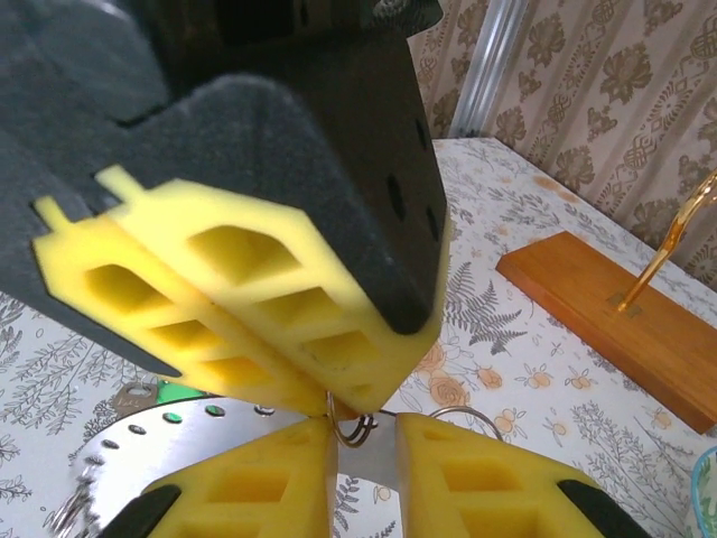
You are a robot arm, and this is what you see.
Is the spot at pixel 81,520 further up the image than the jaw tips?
No.

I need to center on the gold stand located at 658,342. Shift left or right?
The answer is right.

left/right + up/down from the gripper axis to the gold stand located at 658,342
It's 25.7 cm to the right and 14.4 cm down.

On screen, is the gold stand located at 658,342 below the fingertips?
No.

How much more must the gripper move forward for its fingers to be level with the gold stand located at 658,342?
It's 24.0 cm.

